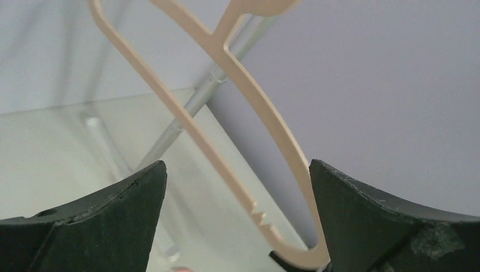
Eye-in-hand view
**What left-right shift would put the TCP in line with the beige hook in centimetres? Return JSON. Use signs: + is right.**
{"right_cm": -1.9}

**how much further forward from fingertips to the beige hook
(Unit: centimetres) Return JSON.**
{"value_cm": 12.1}

